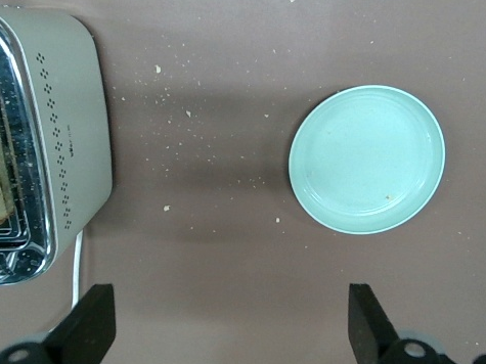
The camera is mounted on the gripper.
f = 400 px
[request] Would a small leftward shift of the gripper, as seen by the wrist camera, take it away from or toward the toaster?
[reply] toward
[request] If the camera image were mistakenly flipped horizontally, would the toaster appear to the right or left of the gripper?
[reply] right
